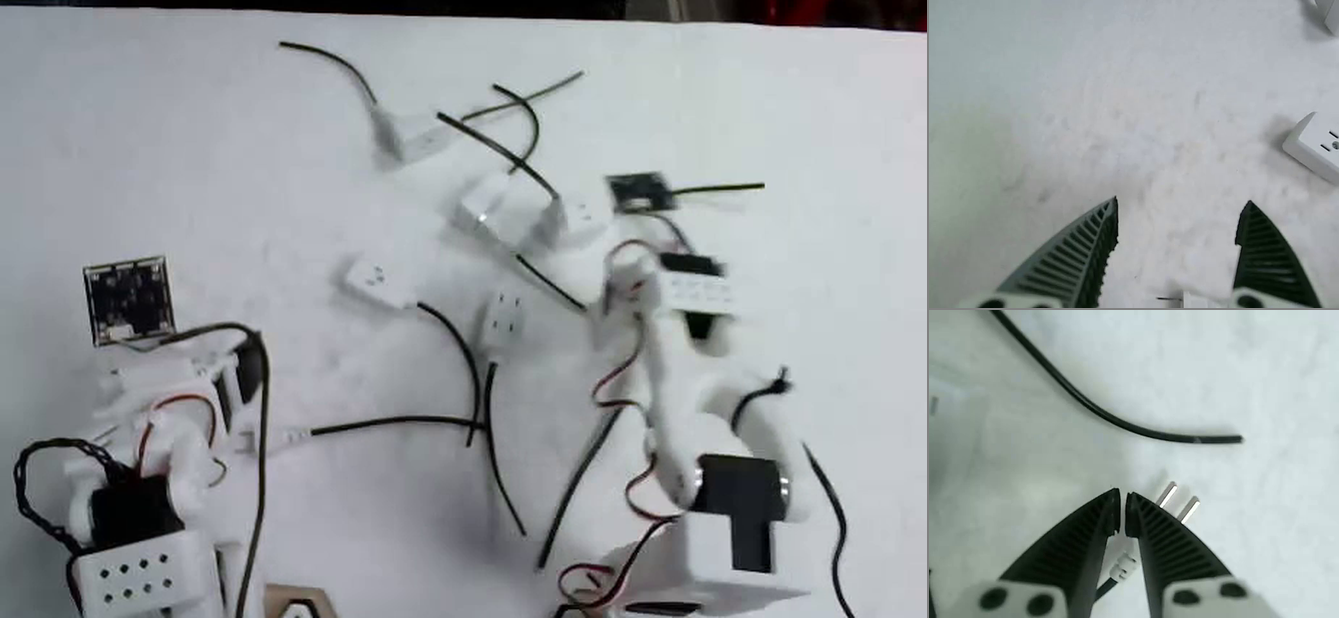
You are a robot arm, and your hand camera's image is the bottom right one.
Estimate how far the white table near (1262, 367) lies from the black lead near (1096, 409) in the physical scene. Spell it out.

seven centimetres

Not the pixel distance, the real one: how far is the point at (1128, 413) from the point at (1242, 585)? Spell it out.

eight centimetres

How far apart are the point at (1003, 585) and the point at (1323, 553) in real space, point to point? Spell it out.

fifteen centimetres

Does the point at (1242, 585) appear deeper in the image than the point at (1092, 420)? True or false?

false

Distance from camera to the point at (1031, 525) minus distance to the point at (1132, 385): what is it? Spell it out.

two centimetres

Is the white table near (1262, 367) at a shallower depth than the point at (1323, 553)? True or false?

true

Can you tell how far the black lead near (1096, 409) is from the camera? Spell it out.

twelve centimetres

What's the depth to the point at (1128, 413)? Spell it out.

thirteen centimetres

